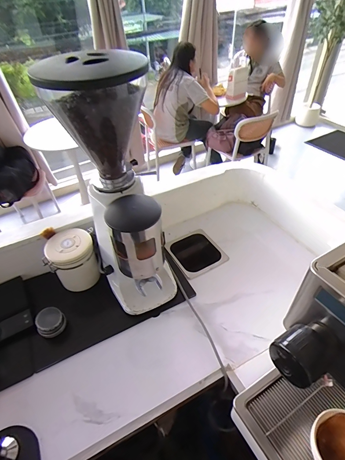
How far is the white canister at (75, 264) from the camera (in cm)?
81.1
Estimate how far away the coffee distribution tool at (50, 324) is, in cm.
71.0
